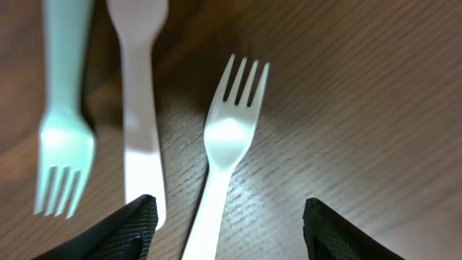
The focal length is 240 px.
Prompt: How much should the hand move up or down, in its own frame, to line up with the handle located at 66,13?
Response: Up by 75 mm.

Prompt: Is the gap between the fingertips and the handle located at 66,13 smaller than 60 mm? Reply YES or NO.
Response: NO.

